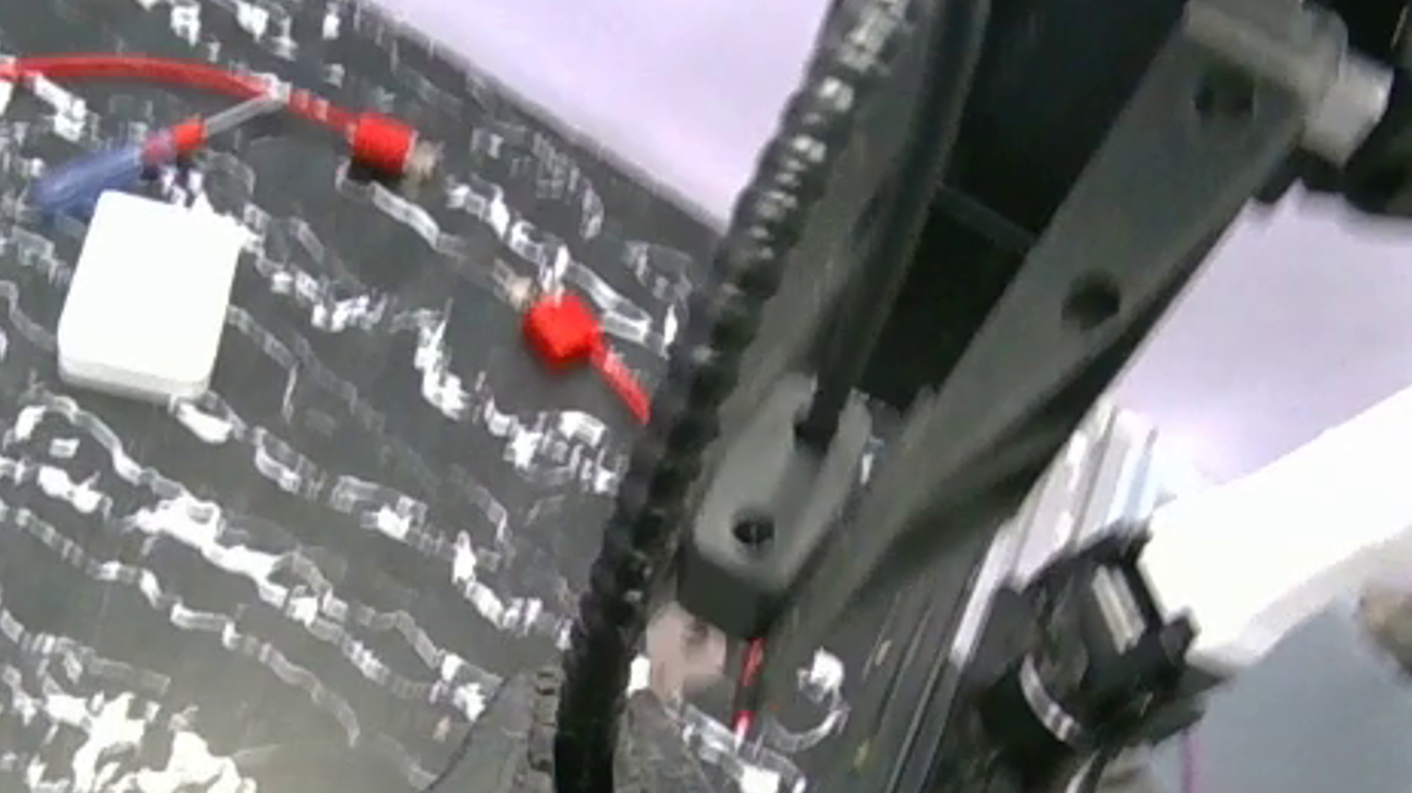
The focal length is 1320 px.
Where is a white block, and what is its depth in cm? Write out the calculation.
Location: (138, 333)
Opposite edges: (73, 278), (223, 317)
Apparent size = sqrt((223 - 73)^2 + (317 - 278)^2) = 155 px
Physical size ≈ 7.1 cm
Distance from the camera = focal length * physical size / apparent size = 1320 * 7.1 / 155 = 60.5 cm
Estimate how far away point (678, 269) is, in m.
0.804
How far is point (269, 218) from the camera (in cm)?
71.3
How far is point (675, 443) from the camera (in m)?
0.116
